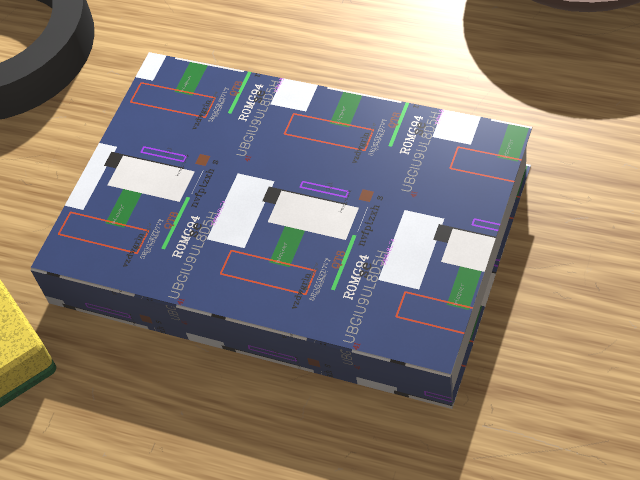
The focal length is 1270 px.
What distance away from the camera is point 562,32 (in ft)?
2.19

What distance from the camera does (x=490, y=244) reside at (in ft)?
1.84

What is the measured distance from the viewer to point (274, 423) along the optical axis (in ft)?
1.83

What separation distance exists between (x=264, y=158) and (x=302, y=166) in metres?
0.02

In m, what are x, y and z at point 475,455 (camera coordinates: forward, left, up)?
(0.539, -0.066, -0.092)

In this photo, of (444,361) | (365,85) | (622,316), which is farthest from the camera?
(365,85)

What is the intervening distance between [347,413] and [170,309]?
92 millimetres

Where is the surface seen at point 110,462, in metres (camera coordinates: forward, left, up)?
(0.557, 0.092, -0.098)

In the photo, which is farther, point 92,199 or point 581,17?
point 581,17

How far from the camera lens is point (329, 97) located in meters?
0.62

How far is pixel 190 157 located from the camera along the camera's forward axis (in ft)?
2.00

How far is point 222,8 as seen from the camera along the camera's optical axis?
27.81 inches

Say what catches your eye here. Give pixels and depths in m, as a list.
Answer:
- book (292, 224): 0.581 m

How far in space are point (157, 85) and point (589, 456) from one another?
10.97 inches

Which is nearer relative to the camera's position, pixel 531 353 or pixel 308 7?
pixel 531 353

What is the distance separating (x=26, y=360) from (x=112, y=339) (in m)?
0.04

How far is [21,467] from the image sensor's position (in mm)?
561

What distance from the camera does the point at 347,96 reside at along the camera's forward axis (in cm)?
62.0
